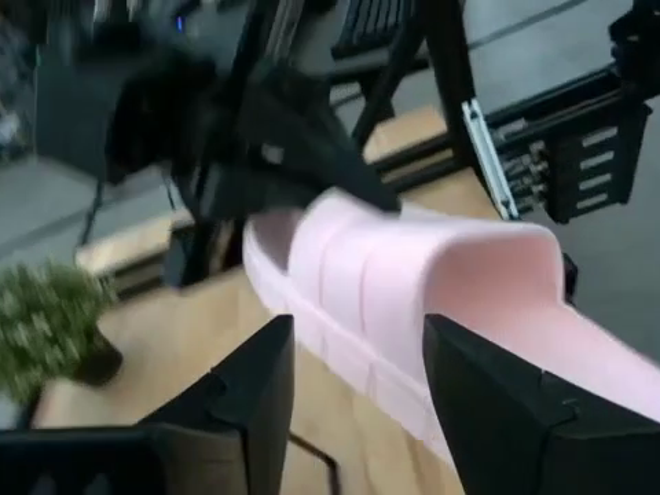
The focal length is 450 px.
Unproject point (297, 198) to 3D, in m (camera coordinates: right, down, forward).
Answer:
(-0.015, -0.023, 0.208)

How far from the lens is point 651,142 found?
1444 millimetres

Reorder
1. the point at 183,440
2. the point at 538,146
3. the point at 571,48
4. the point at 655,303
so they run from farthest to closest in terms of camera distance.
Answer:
the point at 571,48
the point at 655,303
the point at 538,146
the point at 183,440

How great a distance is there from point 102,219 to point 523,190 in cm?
236.5

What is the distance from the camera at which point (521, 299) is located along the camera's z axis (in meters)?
0.182

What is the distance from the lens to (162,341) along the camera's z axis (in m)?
0.656

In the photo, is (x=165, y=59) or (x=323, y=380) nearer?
(x=165, y=59)

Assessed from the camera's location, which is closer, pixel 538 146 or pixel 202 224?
pixel 202 224

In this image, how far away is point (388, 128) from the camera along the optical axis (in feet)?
2.479

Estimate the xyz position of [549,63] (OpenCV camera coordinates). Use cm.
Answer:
(88.0, -73.8, 180.8)

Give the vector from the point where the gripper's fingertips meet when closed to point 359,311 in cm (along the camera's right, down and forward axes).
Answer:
(0.4, 0.5, 6.3)

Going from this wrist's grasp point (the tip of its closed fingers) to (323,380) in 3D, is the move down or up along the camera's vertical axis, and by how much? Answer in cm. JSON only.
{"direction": "down", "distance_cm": 13.7}

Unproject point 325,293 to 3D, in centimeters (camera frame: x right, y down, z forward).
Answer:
(-0.2, 1.9, 18.7)

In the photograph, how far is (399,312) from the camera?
15.8 cm

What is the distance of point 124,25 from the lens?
20.3 centimetres

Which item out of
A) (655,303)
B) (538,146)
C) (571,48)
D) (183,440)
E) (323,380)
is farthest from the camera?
(571,48)

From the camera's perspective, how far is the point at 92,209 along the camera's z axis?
2533 millimetres

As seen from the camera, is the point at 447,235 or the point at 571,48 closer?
the point at 447,235

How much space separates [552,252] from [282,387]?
138 mm

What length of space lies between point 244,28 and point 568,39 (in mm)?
2110

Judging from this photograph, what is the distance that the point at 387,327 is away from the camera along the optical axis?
163 millimetres

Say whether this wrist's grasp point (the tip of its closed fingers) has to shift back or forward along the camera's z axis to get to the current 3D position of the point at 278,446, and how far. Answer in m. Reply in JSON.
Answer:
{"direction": "back", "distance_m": 0.024}

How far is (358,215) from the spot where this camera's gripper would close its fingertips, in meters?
0.092

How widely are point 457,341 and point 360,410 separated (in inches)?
16.88

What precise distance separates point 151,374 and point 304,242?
0.525 m

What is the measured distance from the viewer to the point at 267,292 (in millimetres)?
220
